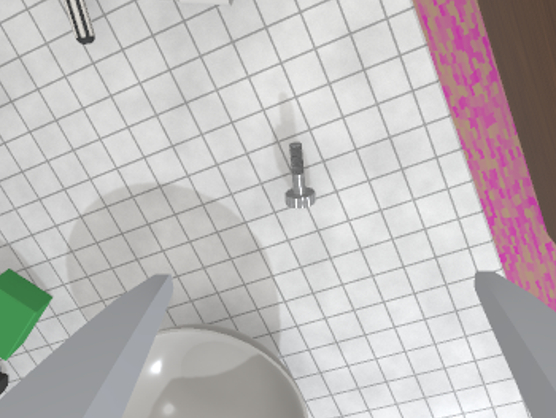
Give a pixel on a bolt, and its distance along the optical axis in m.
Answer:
[301, 191], 0.342 m

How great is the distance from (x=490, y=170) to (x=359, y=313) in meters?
0.961

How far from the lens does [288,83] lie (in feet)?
1.060

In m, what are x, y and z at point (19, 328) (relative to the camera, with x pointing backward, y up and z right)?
(-0.447, -0.105, -0.233)

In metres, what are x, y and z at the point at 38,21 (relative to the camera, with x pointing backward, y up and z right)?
(-0.340, 0.147, -0.182)

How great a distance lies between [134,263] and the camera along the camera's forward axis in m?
0.423

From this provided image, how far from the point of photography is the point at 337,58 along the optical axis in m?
0.308

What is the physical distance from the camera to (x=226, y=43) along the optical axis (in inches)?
12.57

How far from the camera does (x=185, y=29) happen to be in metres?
0.321

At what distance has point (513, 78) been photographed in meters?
0.947

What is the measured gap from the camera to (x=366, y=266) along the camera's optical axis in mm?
378

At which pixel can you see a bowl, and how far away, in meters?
[215,410], 0.476 meters

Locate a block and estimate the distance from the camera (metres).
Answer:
[7, 313], 0.443 metres

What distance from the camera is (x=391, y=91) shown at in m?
0.310
